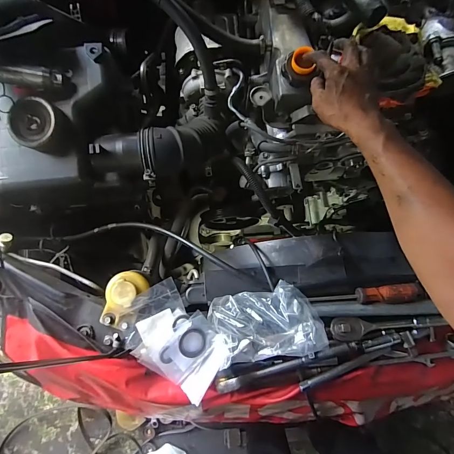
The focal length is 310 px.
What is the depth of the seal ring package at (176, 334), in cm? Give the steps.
Opposite edges: (134, 300), (210, 385)
Real size ≈ 19.1 cm
Size in pixels = sqrt((210 - 134)^2 + (385 - 300)^2) = 114 px
Depth = focal length * real size / size in pixels = 310 * 19.1 / 114 = 51.9 cm
